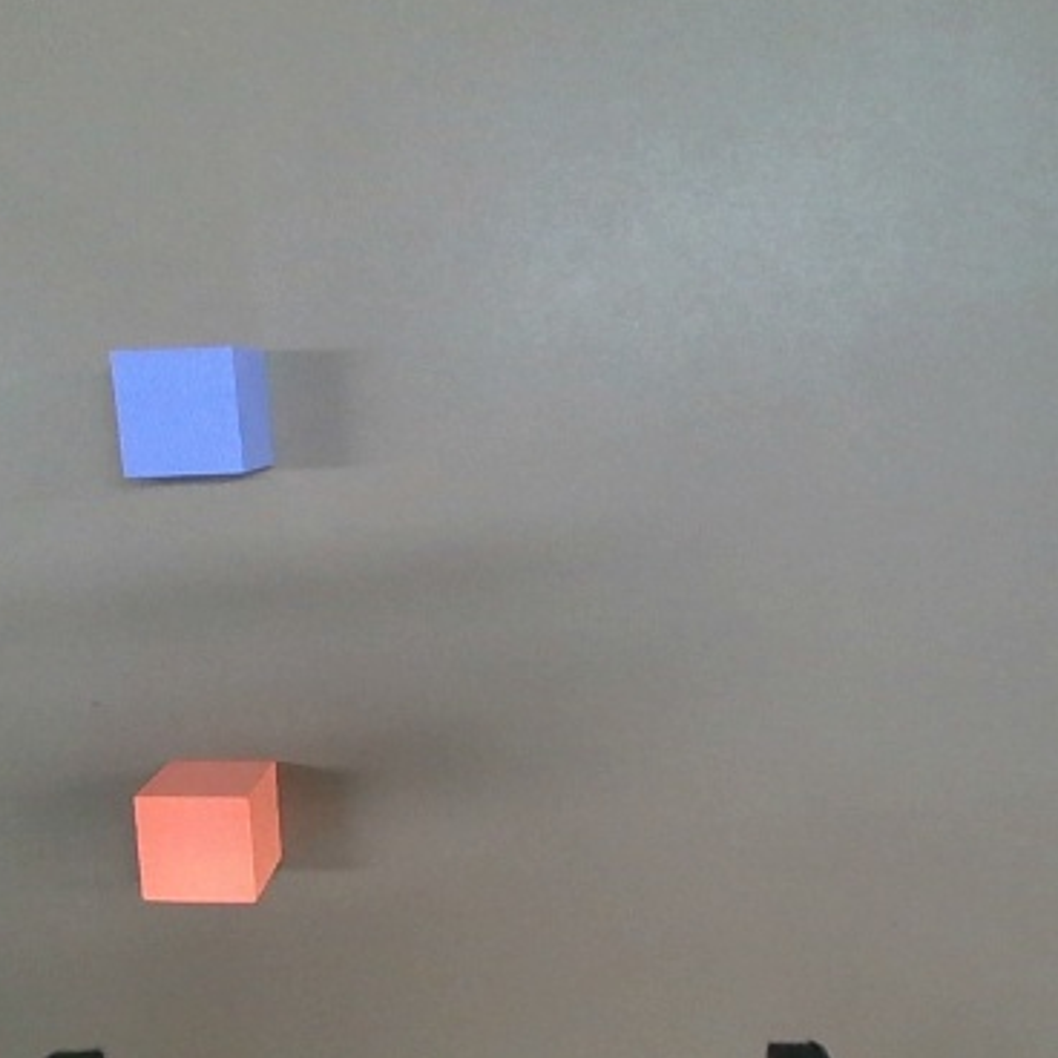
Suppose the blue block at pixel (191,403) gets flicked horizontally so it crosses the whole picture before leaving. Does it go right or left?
Right.

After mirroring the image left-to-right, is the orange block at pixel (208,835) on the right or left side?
Right.

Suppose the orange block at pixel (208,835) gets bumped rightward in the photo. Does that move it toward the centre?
Yes.

